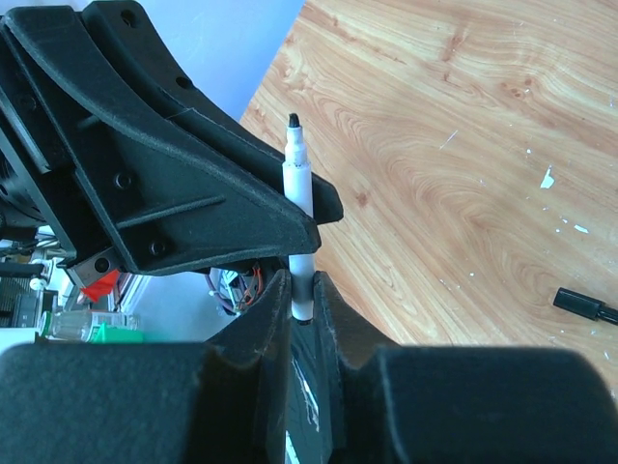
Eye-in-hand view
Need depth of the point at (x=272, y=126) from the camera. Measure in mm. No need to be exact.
~567 mm
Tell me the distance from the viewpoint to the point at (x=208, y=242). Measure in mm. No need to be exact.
~147 mm
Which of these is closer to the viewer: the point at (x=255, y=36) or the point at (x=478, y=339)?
the point at (x=478, y=339)
